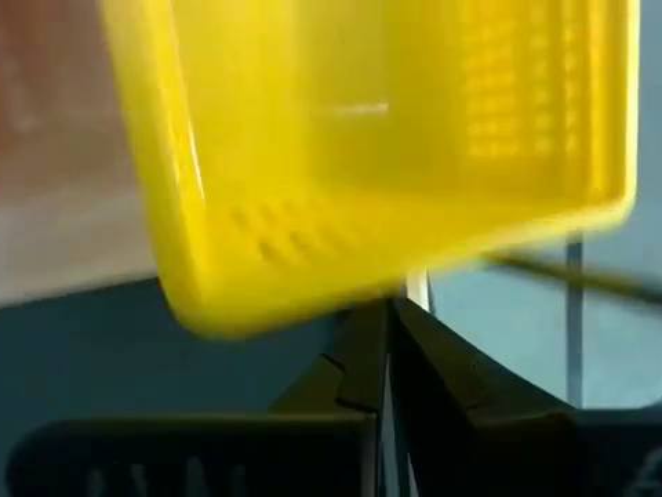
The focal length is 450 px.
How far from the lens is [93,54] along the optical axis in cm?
16.0

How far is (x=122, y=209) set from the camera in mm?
170

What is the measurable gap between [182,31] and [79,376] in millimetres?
137

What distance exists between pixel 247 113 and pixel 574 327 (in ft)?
5.769

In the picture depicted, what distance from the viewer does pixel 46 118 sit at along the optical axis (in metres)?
0.158

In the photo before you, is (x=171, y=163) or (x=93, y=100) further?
(x=93, y=100)

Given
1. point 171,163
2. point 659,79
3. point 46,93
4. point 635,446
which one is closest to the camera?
point 635,446

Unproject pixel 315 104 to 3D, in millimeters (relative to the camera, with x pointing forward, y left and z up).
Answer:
(184, 6, 59)

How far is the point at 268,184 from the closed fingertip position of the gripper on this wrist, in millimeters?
93

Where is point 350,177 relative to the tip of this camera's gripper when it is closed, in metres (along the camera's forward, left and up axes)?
(0.083, 0.007, 0.049)

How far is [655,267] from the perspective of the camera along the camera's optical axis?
170.6 centimetres

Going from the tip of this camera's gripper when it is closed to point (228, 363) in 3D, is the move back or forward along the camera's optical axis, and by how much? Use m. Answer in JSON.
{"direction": "forward", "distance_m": 0.089}

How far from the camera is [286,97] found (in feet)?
0.587

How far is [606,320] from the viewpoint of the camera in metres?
1.675

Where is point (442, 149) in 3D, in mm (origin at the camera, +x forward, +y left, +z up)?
(202, -51, 45)

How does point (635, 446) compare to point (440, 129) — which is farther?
point (440, 129)

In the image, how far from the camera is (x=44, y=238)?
0.163 m

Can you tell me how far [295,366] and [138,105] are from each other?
0.142m

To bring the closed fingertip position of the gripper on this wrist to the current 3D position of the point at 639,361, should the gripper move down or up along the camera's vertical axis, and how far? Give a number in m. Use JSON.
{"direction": "down", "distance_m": 0.447}

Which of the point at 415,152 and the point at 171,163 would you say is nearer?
the point at 171,163

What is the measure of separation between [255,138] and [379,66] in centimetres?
6.3

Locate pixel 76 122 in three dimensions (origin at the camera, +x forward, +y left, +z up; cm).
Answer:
(16.1, 9.0, 4.5)

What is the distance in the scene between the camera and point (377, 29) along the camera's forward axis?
0.619 ft

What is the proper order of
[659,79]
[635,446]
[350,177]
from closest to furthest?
[635,446]
[350,177]
[659,79]

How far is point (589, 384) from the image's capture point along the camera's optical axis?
5.552ft

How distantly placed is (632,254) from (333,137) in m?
1.860

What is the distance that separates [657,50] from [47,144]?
2004mm
